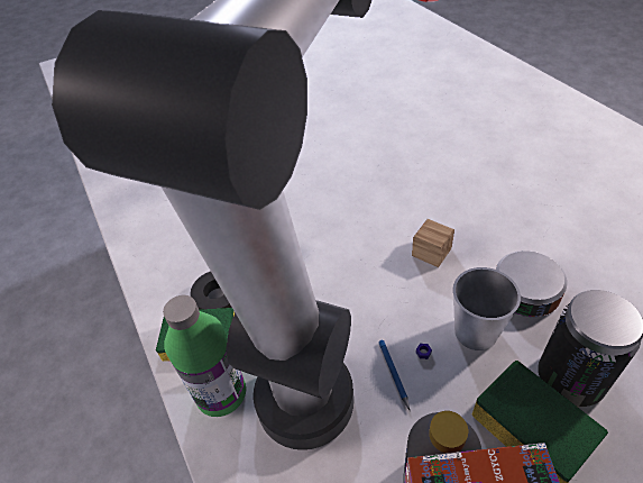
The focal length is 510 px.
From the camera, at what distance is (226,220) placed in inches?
10.84

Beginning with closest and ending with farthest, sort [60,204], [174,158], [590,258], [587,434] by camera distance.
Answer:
[174,158]
[587,434]
[590,258]
[60,204]

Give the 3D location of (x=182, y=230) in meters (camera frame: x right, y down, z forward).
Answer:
(-0.211, -0.016, 0.775)

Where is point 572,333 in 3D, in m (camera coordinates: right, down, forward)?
(0.240, 0.087, 0.479)

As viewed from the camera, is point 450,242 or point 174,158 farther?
point 450,242

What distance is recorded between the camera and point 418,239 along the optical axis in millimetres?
672

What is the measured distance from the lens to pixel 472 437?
0.43 m

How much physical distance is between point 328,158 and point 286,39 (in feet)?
2.09

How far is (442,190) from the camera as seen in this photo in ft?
2.59

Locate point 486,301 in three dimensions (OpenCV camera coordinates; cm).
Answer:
(19.9, 7.2, 60.7)

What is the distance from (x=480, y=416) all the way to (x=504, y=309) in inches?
4.99

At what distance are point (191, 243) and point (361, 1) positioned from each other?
0.43 m

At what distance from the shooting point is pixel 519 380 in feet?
1.73

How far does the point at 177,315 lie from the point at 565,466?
38.4 centimetres

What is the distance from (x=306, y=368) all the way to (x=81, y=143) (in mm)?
264

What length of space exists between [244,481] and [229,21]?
1.454ft

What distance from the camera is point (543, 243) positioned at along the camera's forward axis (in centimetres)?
70.1

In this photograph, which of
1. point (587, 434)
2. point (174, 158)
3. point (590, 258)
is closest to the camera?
point (174, 158)

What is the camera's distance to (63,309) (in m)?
1.57

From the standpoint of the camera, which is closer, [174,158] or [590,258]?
[174,158]

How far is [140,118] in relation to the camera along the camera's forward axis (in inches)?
8.44

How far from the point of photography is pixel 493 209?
2.469ft
